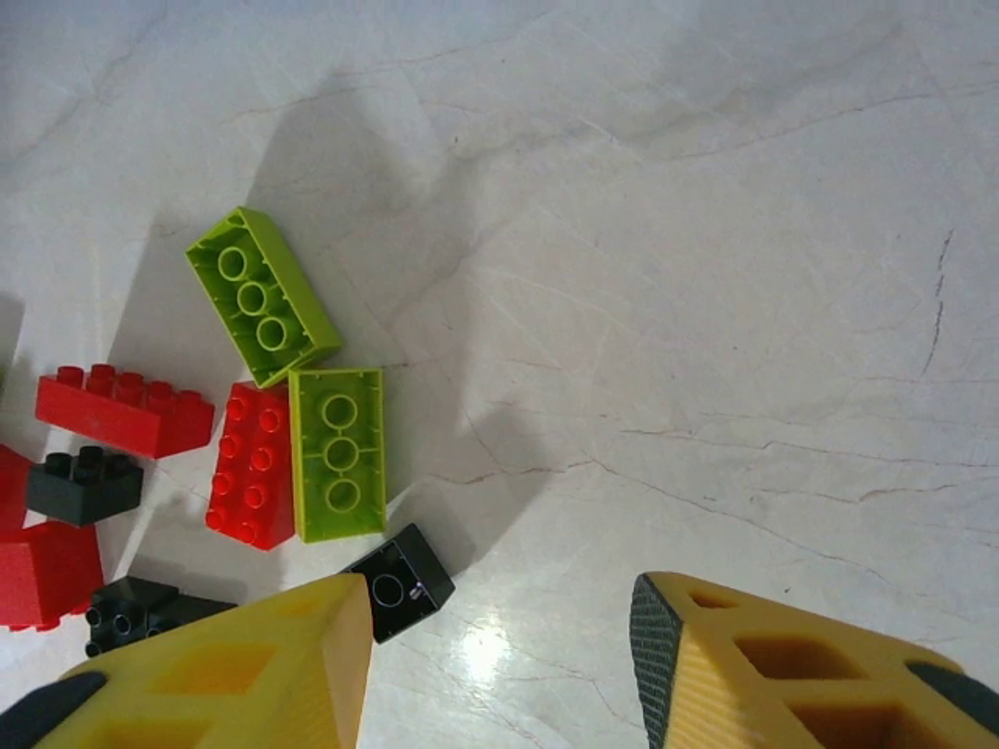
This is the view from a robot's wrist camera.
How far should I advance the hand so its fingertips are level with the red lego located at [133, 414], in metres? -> 0.14
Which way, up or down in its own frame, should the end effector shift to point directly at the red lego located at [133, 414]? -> down
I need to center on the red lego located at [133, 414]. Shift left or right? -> left
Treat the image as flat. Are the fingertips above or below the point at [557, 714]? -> above
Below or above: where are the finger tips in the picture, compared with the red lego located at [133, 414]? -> below
